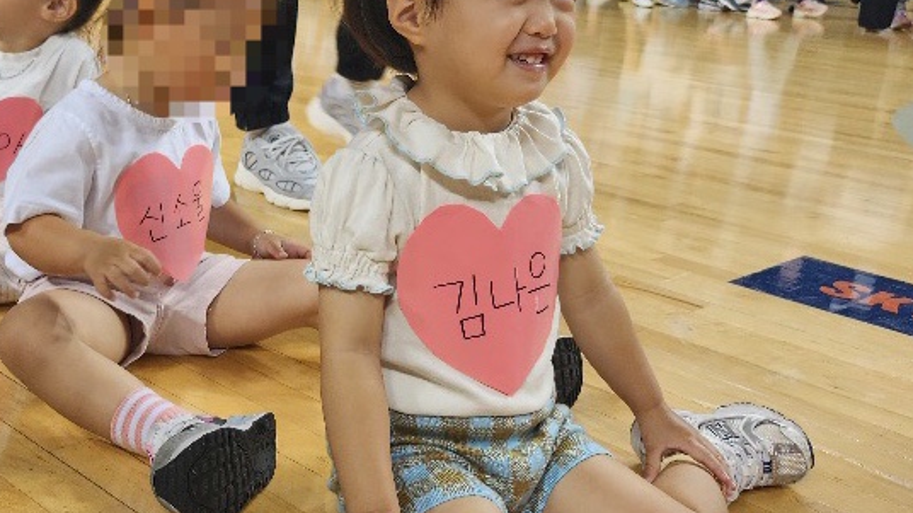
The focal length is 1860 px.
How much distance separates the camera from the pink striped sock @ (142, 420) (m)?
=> It's about 1.53 m away.
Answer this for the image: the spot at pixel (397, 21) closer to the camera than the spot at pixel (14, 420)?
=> Yes
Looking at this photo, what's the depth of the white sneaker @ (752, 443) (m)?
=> 1.52 m or so.
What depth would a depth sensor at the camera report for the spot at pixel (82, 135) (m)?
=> Approximately 1.65 m.
